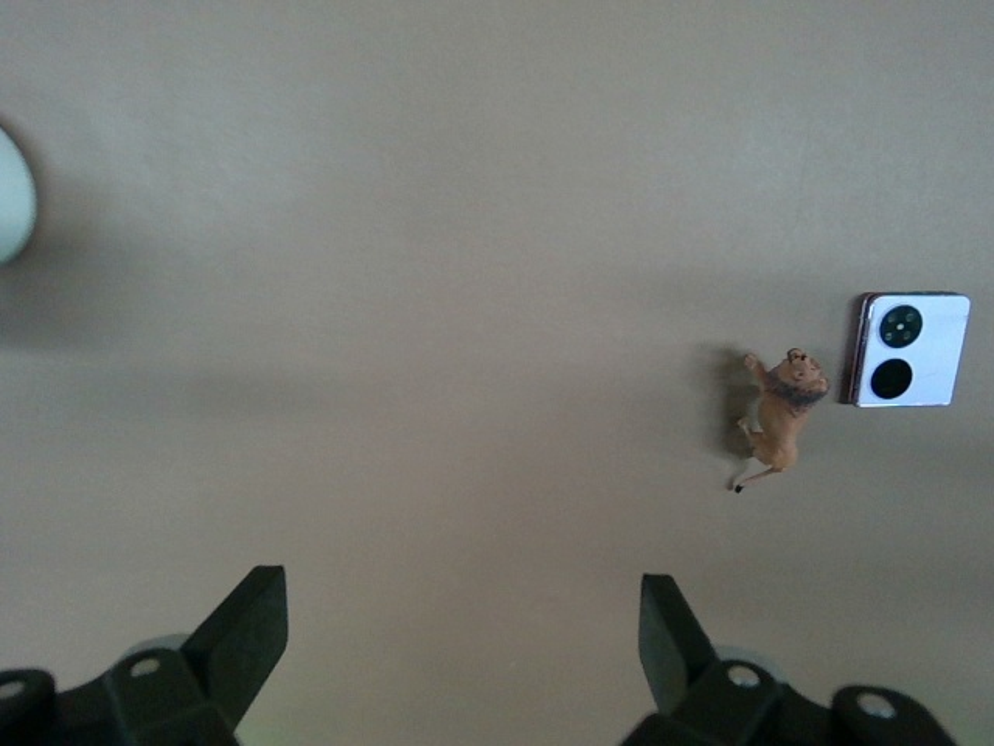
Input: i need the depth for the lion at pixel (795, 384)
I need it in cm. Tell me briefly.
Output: Approximately 39.1 centimetres.
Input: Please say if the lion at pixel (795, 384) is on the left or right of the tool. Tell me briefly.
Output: Right.
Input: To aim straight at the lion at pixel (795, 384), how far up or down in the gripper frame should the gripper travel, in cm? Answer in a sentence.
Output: That's 3.9 centimetres up, gripper frame.
